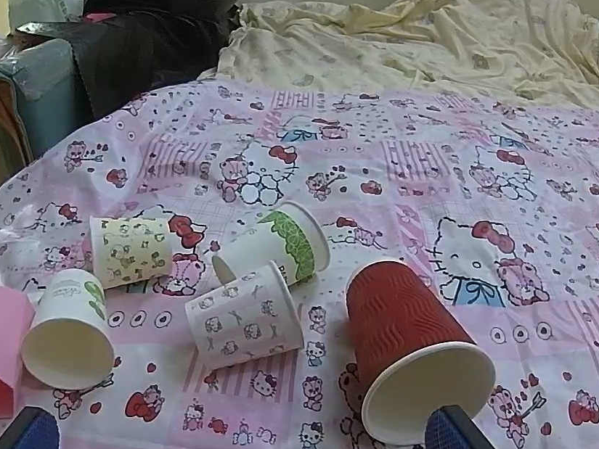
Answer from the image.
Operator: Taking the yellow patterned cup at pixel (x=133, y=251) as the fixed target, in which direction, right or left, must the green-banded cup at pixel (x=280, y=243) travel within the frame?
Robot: left
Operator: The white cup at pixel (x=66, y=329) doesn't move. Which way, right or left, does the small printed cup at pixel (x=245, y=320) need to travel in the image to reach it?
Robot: left
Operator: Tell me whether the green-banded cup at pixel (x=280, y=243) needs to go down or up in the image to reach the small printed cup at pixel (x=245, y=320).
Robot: down
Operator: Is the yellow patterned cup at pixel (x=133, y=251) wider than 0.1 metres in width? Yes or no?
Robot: No.
